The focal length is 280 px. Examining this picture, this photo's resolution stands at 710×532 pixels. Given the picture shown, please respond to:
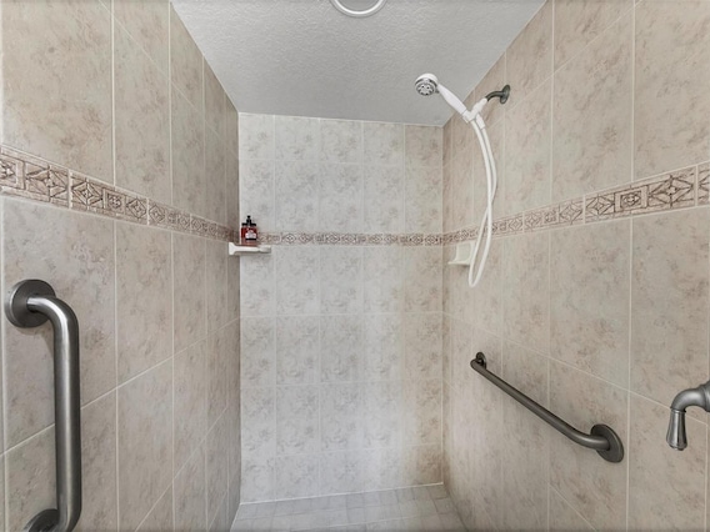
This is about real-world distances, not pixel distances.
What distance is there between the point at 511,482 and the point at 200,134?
5.40 feet

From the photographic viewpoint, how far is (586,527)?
2.14 ft

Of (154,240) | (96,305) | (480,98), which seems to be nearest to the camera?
(96,305)

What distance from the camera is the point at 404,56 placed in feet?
3.43

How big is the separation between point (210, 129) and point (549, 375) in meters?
1.46

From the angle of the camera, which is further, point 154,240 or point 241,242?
point 241,242

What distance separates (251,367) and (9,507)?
107cm

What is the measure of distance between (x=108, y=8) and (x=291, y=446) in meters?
1.75

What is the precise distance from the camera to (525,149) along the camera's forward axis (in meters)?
0.88

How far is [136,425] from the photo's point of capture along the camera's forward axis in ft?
2.34

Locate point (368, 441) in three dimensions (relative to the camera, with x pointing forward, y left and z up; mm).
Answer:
(1537, -78, -957)

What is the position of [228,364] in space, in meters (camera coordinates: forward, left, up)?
(1.32, 0.57, -0.45)

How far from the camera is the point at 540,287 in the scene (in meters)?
0.81

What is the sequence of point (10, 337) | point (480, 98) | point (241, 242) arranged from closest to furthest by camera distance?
point (10, 337) → point (480, 98) → point (241, 242)

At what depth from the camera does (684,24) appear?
0.47m

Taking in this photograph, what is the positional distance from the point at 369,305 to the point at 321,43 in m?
1.15

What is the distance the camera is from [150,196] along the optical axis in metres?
0.77

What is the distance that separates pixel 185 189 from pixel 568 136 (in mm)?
1142

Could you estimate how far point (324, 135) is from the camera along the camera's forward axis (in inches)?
59.3

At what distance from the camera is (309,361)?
4.95 ft

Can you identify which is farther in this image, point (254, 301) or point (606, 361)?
point (254, 301)

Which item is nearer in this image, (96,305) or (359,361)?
(96,305)

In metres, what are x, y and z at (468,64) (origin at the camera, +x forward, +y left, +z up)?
(1.08, -0.44, 0.78)
